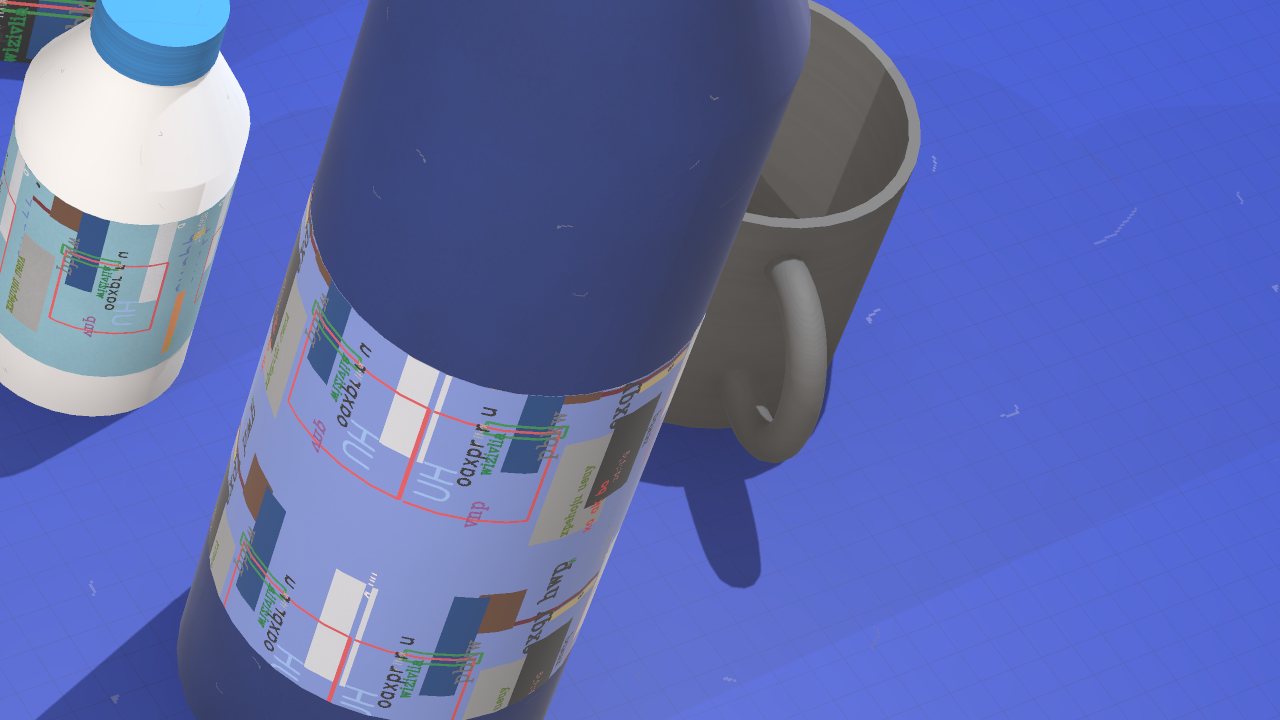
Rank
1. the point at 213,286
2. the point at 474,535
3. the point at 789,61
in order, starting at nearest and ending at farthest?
the point at 789,61 → the point at 474,535 → the point at 213,286

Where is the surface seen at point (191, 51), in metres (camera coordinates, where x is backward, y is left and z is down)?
(-1.164, 0.101, -0.070)

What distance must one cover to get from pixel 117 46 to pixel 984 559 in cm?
26.4

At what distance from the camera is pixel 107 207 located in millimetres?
1184

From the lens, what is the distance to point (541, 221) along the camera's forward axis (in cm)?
102.9

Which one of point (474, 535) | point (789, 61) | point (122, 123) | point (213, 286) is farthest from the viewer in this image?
point (213, 286)

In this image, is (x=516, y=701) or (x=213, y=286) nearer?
(x=516, y=701)

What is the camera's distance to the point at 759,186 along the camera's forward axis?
132.9cm

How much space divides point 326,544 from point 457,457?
49mm

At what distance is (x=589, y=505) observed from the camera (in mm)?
1110

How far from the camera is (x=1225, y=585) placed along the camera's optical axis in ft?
4.254

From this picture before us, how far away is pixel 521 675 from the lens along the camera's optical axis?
1154mm

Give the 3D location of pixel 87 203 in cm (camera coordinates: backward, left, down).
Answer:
(-118.4, 12.7, -3.6)

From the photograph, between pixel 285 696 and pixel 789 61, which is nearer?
pixel 789 61

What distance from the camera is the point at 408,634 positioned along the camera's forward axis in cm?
112.8

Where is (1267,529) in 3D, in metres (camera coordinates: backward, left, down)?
(-1.313, -0.160, 0.043)

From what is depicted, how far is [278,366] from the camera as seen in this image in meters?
1.110

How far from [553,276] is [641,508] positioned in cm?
23.0

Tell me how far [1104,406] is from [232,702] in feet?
0.892

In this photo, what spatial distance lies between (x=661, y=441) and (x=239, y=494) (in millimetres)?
167

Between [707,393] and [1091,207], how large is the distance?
0.493 feet

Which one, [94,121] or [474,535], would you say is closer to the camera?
[474,535]

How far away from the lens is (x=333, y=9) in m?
1.350
